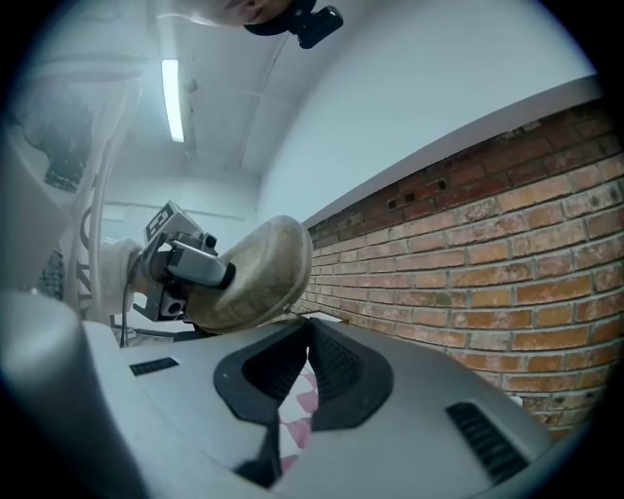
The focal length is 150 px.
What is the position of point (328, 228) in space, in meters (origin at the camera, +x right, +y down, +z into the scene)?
(0.094, -0.125, 0.912)

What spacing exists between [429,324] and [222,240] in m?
2.589

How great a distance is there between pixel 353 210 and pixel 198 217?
2.372 meters

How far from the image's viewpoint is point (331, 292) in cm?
80.2

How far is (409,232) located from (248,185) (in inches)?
110.20

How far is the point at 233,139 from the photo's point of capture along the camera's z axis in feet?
5.708

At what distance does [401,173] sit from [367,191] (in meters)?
0.143

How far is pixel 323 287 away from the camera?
0.876 meters

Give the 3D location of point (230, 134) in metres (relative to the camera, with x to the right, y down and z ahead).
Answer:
(-1.181, -1.631, 1.648)

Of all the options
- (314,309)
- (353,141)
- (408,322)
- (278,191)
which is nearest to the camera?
(408,322)

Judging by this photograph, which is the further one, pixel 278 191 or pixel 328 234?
pixel 278 191

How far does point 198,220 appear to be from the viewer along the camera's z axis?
6.433 feet

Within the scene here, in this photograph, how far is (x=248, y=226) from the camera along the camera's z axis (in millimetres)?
2434

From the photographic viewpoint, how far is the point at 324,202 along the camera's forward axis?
2.289 feet

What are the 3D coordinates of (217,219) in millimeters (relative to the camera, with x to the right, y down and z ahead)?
(-1545, -468, 2140)

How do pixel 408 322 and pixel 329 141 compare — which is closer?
pixel 408 322

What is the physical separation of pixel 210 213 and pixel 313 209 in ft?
6.964

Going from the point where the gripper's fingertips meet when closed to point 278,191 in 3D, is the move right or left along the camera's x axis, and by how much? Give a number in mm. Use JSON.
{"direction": "left", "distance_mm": 328}

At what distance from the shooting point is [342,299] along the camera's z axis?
712mm

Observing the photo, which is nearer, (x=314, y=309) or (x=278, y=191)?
(x=314, y=309)

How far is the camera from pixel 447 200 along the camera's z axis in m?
0.353

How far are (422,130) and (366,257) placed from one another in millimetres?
509

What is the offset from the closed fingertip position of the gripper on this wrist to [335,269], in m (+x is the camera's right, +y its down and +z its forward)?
(0.133, 0.062, 0.692)

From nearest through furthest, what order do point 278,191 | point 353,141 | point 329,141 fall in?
point 353,141 < point 329,141 < point 278,191

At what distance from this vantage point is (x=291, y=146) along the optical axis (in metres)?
1.275

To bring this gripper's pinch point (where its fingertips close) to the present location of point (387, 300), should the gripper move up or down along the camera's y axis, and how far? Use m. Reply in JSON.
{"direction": "down", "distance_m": 0.142}

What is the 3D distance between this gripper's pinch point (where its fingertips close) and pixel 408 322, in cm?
49.0
